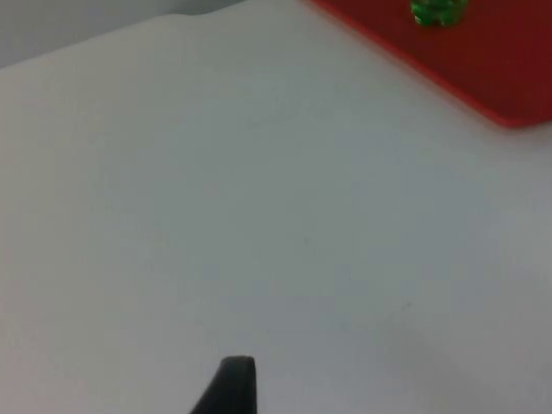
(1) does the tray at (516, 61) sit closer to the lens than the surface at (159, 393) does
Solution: no
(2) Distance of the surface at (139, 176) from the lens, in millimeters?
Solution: approximately 570 mm
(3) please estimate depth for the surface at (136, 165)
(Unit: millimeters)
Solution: approximately 581 mm
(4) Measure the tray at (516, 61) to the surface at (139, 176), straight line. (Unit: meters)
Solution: approximately 0.381 m
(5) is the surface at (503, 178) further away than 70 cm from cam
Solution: no
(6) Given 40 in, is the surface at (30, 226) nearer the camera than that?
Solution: yes
